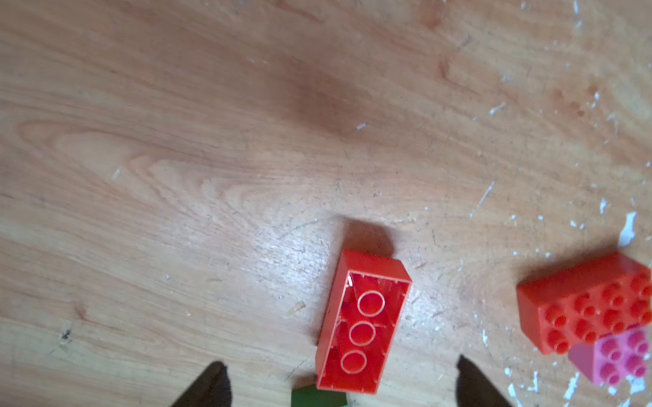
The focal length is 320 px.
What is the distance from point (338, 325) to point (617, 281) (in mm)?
147

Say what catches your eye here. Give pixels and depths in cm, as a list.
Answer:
- long red brick [361, 321]: 15.3 cm

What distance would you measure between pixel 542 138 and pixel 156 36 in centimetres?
18.1

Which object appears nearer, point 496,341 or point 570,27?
point 570,27

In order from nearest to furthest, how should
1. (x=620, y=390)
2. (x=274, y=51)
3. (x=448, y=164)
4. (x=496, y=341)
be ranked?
(x=274, y=51) → (x=448, y=164) → (x=496, y=341) → (x=620, y=390)

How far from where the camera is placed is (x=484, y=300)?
7.20 inches

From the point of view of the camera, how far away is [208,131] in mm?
143

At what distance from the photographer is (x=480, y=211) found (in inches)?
6.52

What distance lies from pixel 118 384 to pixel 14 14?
0.555 ft

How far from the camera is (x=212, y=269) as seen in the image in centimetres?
16.4

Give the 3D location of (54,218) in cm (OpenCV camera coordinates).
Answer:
(-12.3, 0.6, 15.0)

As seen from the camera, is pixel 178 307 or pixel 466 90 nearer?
pixel 466 90

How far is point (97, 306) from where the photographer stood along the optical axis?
166 mm

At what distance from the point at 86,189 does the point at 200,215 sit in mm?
49

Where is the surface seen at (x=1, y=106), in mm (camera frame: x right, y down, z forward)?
(-132, -37, 135)

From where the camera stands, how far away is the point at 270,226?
0.523 ft

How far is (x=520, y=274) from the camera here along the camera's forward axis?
180 mm

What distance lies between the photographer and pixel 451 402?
20.5 cm
